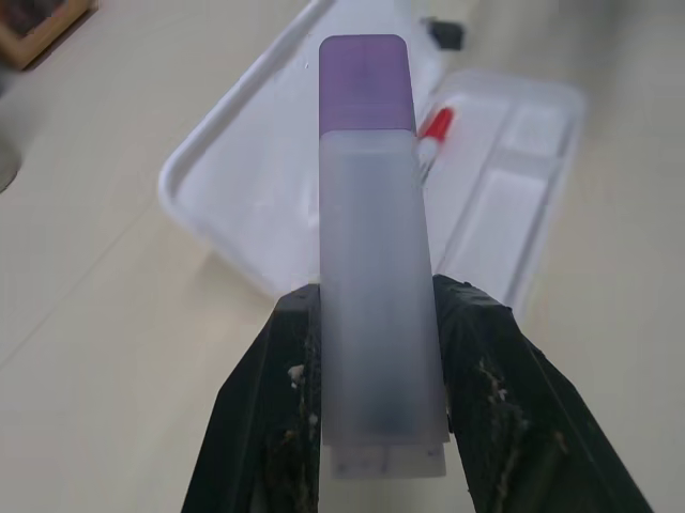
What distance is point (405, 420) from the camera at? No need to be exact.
Around 8 centimetres.
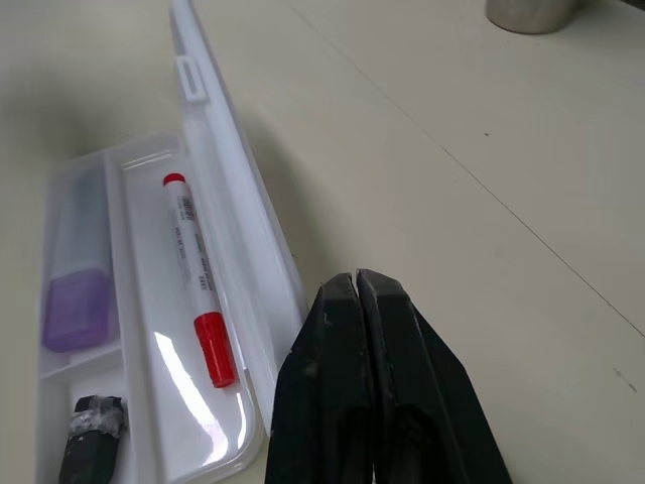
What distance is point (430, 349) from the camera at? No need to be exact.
Around 7 centimetres.
